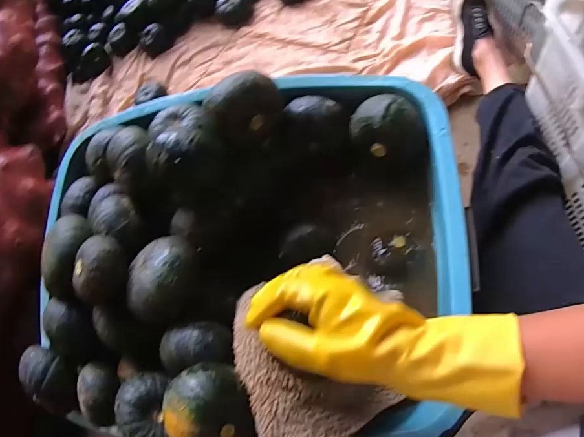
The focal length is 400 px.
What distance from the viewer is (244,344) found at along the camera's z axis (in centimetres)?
35.4

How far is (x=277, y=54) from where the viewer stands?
0.905 meters

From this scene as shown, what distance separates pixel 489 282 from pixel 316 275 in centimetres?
29.6

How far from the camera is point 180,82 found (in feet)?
3.167

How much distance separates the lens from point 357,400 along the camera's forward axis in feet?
1.199

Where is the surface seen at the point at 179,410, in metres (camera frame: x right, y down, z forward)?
(-0.110, 0.165, 0.319)

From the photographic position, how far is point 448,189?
42.4 cm

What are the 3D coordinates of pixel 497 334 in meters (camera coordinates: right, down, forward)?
(0.148, 0.084, 0.252)

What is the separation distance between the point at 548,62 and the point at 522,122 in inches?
5.05

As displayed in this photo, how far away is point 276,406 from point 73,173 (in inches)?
18.98

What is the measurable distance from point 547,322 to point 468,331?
0.200 feet

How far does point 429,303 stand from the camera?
48.0 cm

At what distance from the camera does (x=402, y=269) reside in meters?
0.493

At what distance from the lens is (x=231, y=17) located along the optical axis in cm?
97.3

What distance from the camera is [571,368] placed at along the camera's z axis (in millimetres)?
213

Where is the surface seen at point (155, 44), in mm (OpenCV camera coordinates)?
(-409, -486, 1006)
